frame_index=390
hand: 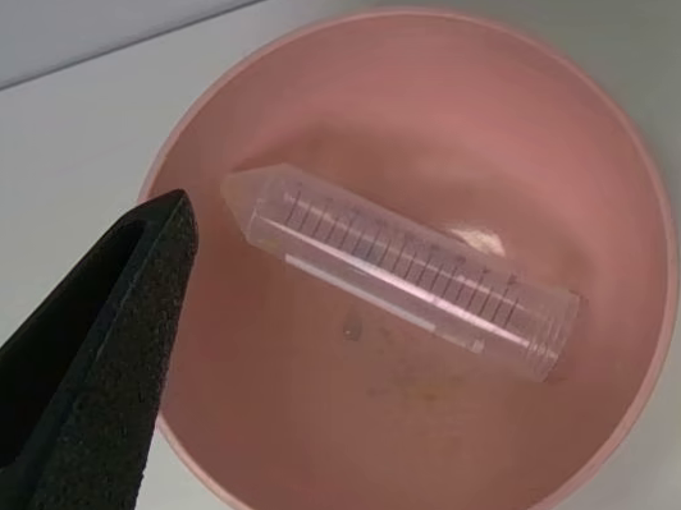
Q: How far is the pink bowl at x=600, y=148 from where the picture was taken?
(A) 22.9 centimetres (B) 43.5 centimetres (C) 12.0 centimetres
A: (A) 22.9 centimetres
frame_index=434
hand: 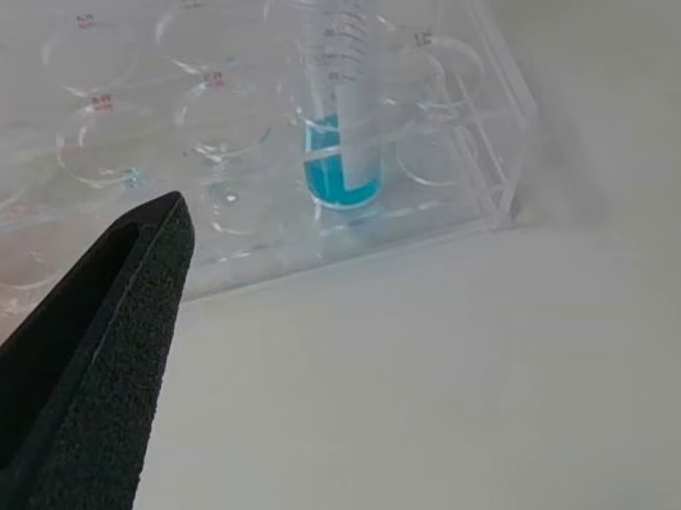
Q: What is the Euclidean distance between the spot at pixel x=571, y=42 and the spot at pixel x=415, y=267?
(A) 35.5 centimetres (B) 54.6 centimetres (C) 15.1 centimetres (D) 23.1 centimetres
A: (C) 15.1 centimetres
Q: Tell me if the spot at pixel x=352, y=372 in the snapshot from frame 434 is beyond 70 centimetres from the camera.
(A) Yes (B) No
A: (B) No
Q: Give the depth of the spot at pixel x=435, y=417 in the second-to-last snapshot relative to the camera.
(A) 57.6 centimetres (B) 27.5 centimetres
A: (B) 27.5 centimetres
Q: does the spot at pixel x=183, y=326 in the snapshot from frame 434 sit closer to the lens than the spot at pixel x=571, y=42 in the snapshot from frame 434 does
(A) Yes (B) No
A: (A) Yes
